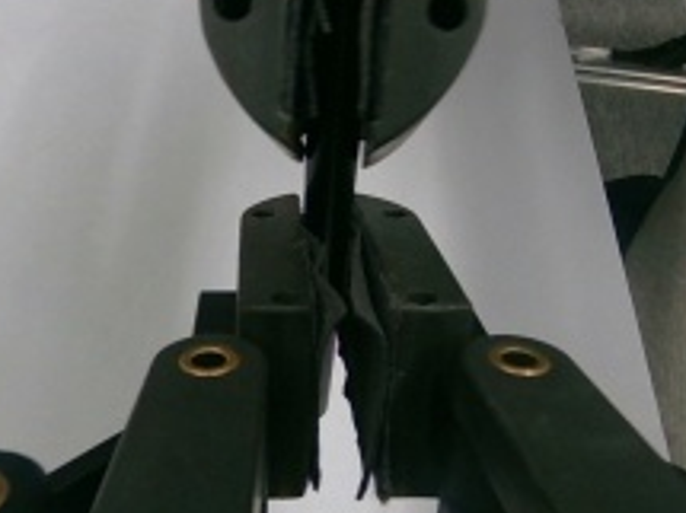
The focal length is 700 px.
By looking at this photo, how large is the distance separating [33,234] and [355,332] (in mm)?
149

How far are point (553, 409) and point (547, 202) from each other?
17.6 cm

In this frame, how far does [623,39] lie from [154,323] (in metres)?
1.302

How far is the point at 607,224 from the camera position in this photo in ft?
0.764

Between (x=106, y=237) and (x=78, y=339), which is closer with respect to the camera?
(x=78, y=339)

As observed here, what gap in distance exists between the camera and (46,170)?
220mm

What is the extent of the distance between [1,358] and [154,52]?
13.4 cm

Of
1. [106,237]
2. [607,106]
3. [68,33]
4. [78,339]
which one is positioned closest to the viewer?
[78,339]

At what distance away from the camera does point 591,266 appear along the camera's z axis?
222mm

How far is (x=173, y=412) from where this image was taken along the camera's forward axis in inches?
2.62

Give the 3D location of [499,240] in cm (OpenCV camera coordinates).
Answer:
(4.8, -0.5, 22.4)

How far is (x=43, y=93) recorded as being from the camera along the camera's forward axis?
24.1 centimetres

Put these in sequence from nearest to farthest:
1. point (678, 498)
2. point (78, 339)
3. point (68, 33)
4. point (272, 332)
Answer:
point (678, 498)
point (272, 332)
point (78, 339)
point (68, 33)

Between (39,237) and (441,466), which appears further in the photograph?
(39,237)

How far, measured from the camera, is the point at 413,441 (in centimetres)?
8.6

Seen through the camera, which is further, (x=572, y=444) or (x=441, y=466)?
(x=441, y=466)

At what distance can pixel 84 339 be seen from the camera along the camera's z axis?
0.187 meters

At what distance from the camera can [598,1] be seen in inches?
53.70

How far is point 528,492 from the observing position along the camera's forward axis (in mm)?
60

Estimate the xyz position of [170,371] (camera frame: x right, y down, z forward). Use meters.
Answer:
(-0.019, 0.012, 0.073)

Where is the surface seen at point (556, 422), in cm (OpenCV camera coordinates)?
(2.0, 1.6, 6.7)

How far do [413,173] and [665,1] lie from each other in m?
1.359
